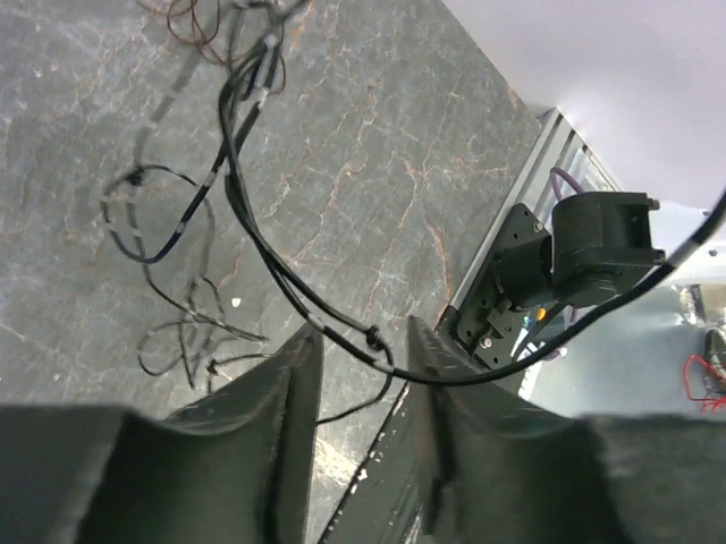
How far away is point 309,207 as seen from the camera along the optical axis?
36.8 centimetres

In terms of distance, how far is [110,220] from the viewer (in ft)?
0.93

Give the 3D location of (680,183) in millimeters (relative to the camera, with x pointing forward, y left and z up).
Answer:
(612, -431, 125)

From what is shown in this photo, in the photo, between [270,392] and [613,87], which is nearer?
[270,392]

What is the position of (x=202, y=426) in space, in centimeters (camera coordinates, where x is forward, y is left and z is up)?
(6.6, 2.5, -2.3)

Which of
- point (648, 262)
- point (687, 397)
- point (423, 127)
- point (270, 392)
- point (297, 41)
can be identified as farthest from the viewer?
point (687, 397)

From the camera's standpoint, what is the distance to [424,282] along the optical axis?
414 mm

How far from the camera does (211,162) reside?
13.07 inches

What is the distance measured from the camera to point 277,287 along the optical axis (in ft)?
1.10

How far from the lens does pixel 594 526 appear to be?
3.0 cm

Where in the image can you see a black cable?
[241, 193]

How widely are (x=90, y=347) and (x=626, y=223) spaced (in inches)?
15.31

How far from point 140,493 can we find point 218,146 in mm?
341

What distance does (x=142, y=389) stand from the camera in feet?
0.89

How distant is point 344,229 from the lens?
1.250 ft

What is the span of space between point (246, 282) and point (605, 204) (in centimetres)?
28.8

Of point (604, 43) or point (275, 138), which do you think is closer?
point (275, 138)

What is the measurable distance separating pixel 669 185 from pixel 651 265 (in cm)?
37.5
